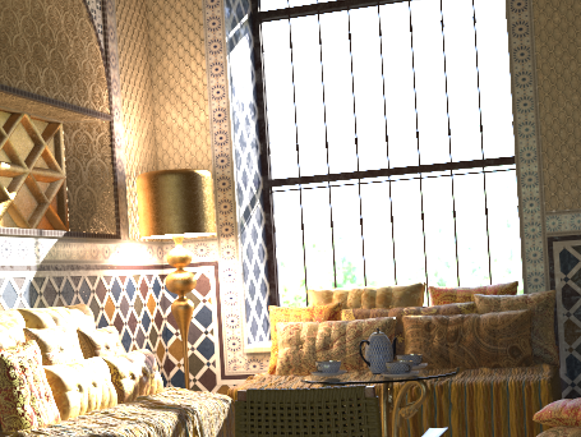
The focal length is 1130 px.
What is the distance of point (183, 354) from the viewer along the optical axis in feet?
35.8

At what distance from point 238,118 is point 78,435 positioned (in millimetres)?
5336

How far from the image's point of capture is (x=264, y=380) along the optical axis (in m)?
10.6

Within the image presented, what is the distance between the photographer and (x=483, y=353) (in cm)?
1012

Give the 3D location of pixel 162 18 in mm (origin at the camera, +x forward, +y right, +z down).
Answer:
(11978, -1347, -2092)

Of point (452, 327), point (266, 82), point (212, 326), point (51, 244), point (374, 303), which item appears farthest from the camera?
point (266, 82)

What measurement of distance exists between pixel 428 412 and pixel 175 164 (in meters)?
3.94

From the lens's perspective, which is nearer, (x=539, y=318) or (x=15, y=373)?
(x=15, y=373)

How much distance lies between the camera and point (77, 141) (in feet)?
34.8

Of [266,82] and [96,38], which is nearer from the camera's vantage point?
[96,38]

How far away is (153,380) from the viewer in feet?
30.8

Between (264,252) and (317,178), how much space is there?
39.0 inches

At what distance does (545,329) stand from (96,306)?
4079 millimetres

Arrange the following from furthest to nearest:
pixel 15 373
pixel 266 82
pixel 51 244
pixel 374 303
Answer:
pixel 266 82
pixel 374 303
pixel 51 244
pixel 15 373

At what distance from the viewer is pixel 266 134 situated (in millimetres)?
12612

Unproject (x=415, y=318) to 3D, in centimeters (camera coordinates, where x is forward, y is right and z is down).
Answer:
(1044, 115, 93)

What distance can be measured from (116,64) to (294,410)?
23.1 feet

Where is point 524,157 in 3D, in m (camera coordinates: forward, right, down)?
(10.88, 2.20, -0.56)

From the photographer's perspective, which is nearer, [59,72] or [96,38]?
[59,72]

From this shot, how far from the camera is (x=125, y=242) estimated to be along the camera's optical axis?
11005 millimetres

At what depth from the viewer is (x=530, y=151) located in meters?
10.9

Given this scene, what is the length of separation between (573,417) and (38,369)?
3.94 meters

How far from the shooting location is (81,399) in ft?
26.6
